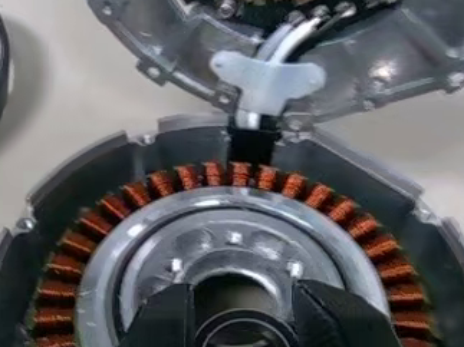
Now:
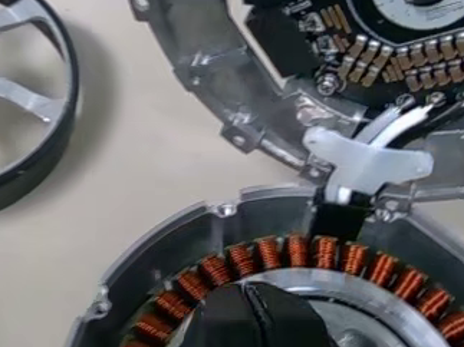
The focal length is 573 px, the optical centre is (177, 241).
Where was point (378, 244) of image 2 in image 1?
[289, 166]
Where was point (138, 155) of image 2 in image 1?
[68, 122]
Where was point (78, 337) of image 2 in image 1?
[4, 245]
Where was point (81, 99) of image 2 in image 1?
[12, 73]
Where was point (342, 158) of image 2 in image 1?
[246, 79]
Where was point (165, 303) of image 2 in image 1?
[90, 223]
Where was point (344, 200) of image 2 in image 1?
[253, 125]
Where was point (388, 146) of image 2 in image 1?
[284, 61]
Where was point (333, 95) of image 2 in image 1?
[232, 18]
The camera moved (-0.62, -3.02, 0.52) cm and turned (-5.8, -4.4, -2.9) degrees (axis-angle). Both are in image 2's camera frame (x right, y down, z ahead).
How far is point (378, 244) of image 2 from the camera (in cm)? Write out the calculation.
In image 1: (289, 166)
Lens distortion: small
Corrected for the turn = (289, 166) rotated by (5.8, 4.4, 2.9) degrees = (343, 111)
Disparity in y = 111 - 244 = -133 px
Pixels from centre = 111 - 241 = -130 px
Depth = (focal length × move down - pixels from centre × move ahead) / disparity = (573 × (-3.02) - (-130) × 0.52) / (-133) = (-1730.46 - (-67.6)) / (-133) = -1662.86 / (-133) = 12.5 cm
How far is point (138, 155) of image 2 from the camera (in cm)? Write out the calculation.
In image 1: (68, 122)
Lens distortion: small
Corrected for the turn = (68, 122) rotated by (5.8, 4.4, 2.9) degrees = (118, 57)
Disparity in y = 57 - 155 = -98 px
Pixels from centre = 57 - 241 = -184 px
Depth = (focal length × move down - pixels from centre × move ahead) / disparity = (573 × (-3.02) - (-184) × 0.52) / (-98) = (-1730.46 - (-95.68)) / (-98) = -1634.78 / (-98) = 16.7 cm
